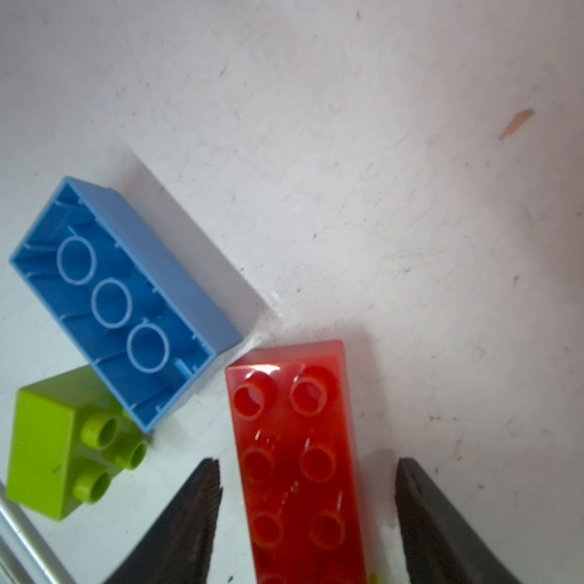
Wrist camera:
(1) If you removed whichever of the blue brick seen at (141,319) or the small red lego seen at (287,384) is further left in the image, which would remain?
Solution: The small red lego.
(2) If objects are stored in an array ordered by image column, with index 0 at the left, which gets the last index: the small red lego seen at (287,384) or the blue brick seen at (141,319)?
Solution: The small red lego.
